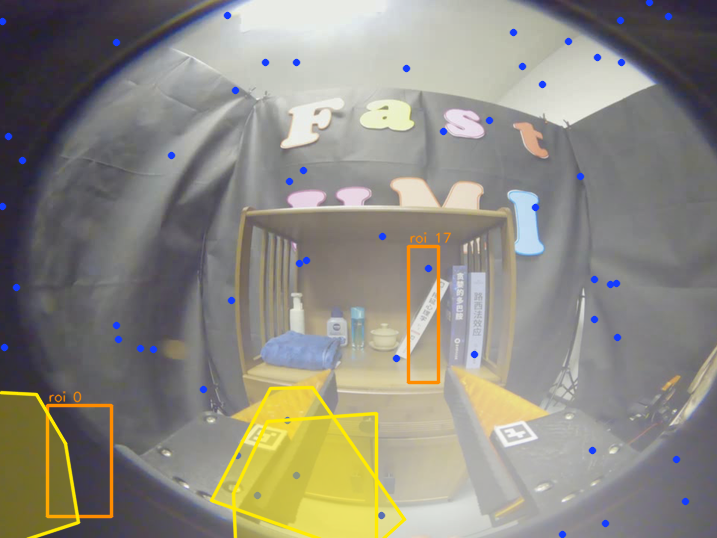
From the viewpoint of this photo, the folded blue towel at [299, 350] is 0.508 metres away.
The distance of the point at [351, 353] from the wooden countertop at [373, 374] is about 0.161 metres.
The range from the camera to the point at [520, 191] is 0.819 metres.
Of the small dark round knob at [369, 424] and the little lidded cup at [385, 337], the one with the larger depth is the little lidded cup.
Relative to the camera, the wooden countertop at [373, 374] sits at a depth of 0.487 metres.
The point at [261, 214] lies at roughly 0.480 metres from the camera.
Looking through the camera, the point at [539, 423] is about 0.052 metres away.
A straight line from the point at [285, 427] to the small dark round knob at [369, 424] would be 0.372 metres long.
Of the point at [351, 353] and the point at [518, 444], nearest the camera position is the point at [518, 444].
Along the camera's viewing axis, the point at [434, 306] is 0.578 metres out.
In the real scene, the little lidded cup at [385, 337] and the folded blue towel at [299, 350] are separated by 0.253 metres, point to point.
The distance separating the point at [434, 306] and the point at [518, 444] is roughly 0.553 metres.
